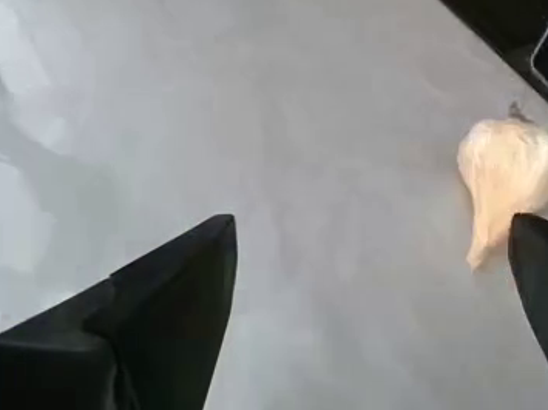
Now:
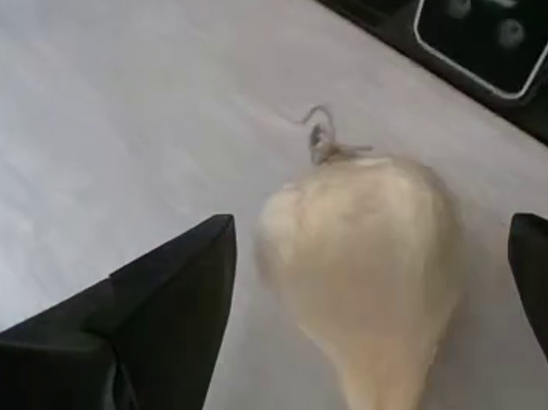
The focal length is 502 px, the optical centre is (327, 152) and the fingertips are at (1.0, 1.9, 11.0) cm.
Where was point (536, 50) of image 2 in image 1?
out of view
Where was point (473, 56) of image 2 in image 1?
out of view
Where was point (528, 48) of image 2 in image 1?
out of view
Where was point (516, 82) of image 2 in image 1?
out of view
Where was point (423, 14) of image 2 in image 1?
[538, 53]
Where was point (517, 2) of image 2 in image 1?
out of view
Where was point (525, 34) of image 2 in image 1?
out of view
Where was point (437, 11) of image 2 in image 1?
[547, 52]
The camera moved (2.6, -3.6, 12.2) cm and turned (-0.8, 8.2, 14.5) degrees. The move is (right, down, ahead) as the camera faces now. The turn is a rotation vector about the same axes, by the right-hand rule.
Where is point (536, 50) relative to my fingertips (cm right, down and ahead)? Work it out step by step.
In image 1: out of view, so can't triangulate
Estimated depth: about 13.8 cm
Right of the camera = (x - centre x) * depth / focal length = (536 - 327) * 13.8 / 502 = 5.7 cm
Down from the camera = (y - centre y) * depth / focal length = (50 - 152) * 13.8 / 502 = -2.8 cm
From the fingertips = (right, down, depth) - fingertips = (5.7, -2.8, 13.8) - (1.0, 1.9, 11.0) = (4.7, -4.7, 2.8) cm
Between the fingers? no
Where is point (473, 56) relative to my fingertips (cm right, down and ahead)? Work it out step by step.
In image 1: out of view, so can't triangulate
Estimated depth: about 15.1 cm
Right of the camera = (x - centre x) * depth / focal length = (473 - 327) * 15.1 / 502 = 4.4 cm
Down from the camera = (y - centre y) * depth / focal length = (56 - 152) * 15.1 / 502 = -2.9 cm
From the fingertips = (right, down, depth) - fingertips = (4.4, -2.9, 15.1) - (1.0, 1.9, 11.0) = (3.4, -4.8, 4.1) cm
Between the fingers? no
